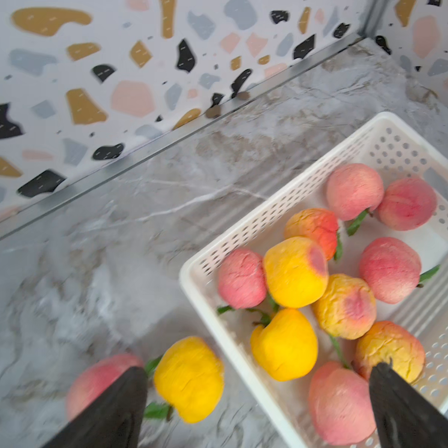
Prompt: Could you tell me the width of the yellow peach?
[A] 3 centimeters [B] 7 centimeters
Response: B

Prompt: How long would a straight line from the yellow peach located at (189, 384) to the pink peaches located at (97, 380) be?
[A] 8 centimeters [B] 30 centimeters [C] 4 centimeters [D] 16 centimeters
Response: A

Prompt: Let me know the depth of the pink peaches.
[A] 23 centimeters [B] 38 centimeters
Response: A

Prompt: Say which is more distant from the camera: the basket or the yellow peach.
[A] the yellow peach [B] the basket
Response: B

